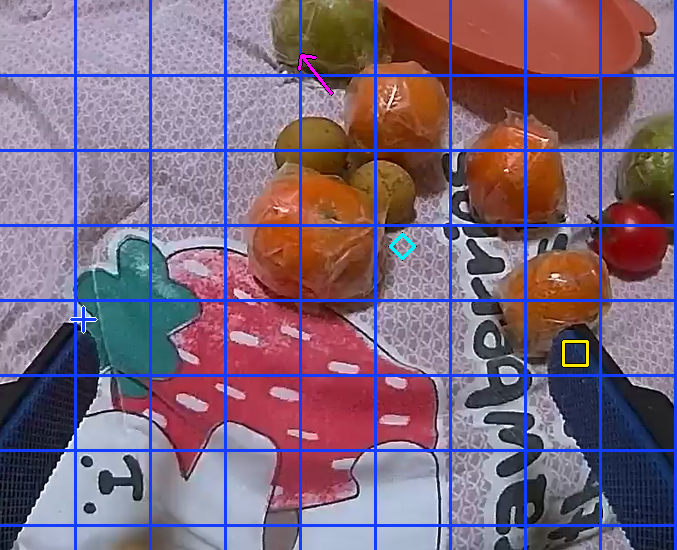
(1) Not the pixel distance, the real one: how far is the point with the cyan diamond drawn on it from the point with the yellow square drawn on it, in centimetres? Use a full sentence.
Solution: The vector from the point with the cyan diamond drawn on it to the point with the yellow square drawn on it has a length of 9.7 cm.
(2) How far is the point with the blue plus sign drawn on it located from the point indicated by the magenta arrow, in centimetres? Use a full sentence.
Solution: Measured point to point, the point with the blue plus sign drawn on it and the point indicated by the magenta arrow are 13.3 cm apart.
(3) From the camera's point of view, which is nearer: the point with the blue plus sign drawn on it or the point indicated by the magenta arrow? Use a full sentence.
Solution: Between the point with the blue plus sign drawn on it and the point indicated by the magenta arrow, the one that comes first in depth is the point with the blue plus sign drawn on it.
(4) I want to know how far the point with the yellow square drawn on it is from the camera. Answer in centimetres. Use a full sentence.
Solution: Seen from the camera, the point with the yellow square drawn on it lies at a depth of 10.4 cm.
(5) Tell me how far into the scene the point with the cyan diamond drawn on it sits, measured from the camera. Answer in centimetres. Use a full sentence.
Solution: From the viewpoint of this photo, the point with the cyan diamond drawn on it is 19.4 cm away.
